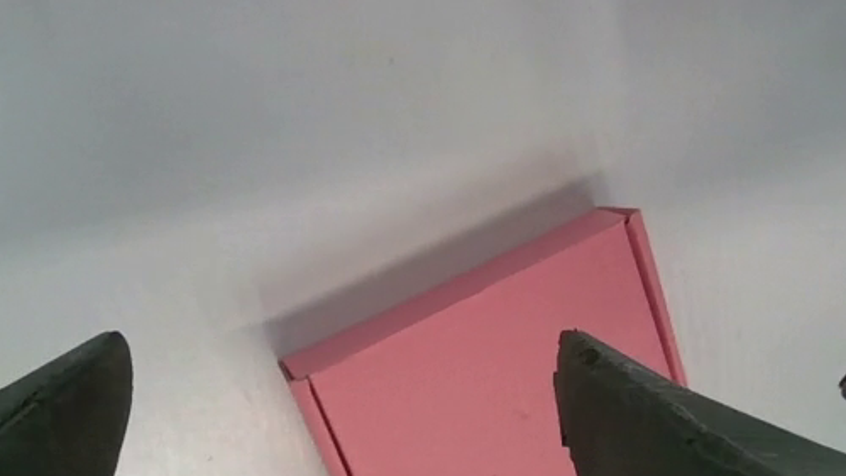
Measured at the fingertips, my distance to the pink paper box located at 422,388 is 9 cm.
